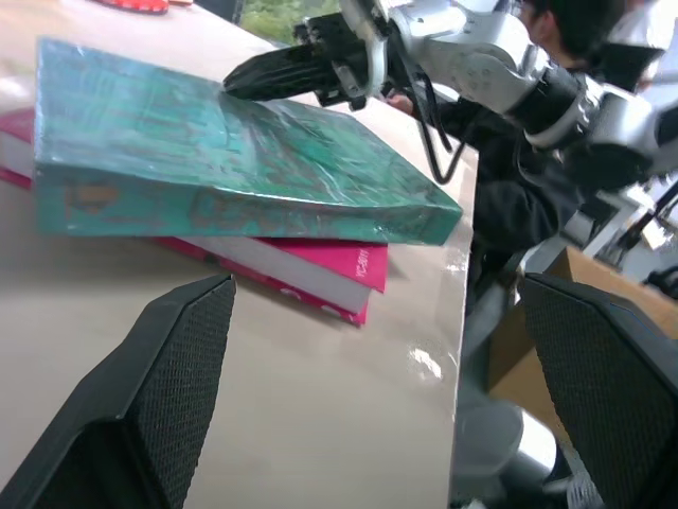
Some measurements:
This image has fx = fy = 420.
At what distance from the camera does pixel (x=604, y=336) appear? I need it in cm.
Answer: 7 centimeters.
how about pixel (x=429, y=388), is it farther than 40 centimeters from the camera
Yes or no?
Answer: No.
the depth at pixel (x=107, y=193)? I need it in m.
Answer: 0.18 meters.
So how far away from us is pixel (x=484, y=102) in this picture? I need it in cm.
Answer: 34 centimeters.
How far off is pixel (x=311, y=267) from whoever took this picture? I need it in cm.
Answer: 24 centimeters.
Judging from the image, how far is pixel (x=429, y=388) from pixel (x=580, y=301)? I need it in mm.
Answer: 169 millimeters.
